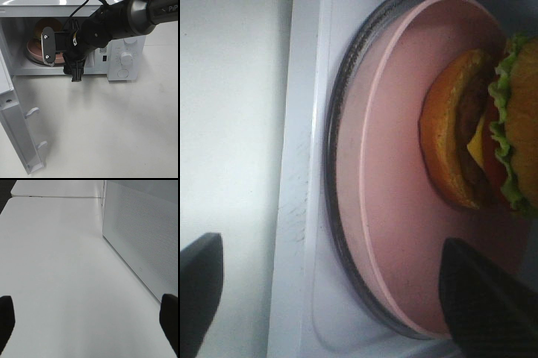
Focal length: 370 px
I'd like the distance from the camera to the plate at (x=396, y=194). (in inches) 9.3in.
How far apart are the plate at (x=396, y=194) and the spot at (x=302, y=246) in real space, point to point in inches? 2.9in
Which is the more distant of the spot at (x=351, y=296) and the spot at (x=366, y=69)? I think the spot at (x=351, y=296).
